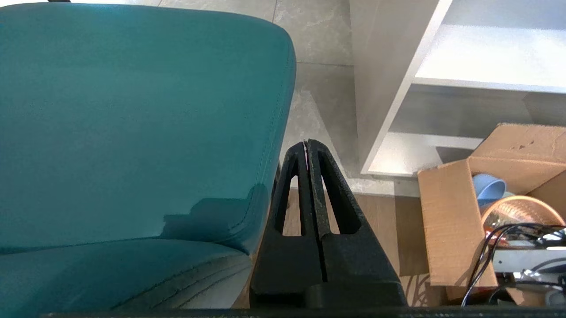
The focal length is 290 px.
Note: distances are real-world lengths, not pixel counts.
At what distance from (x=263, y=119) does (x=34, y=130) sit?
0.681ft

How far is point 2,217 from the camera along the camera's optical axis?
21.5 centimetres

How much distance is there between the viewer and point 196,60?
1.009 feet

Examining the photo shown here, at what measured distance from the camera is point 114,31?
33.0cm

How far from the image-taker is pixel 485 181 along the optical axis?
0.695 metres

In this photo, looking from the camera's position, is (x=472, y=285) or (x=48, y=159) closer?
(x=48, y=159)

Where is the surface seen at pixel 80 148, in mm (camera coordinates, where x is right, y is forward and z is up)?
(-180, 247, 10)

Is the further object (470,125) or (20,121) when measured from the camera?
(470,125)

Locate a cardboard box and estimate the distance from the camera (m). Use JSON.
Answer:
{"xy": [450, 221], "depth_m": 0.693}

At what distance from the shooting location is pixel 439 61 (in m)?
0.532

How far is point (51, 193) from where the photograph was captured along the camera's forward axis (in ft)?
0.741

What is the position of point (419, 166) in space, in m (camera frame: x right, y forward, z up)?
(0.384, 0.821, -0.019)

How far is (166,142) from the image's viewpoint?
0.828 feet

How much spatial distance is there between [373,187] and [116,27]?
0.796 meters

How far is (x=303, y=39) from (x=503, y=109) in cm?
83.9

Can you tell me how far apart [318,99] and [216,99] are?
0.889m

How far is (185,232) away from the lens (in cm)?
21.2

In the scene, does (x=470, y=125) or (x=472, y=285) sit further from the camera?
(x=470, y=125)
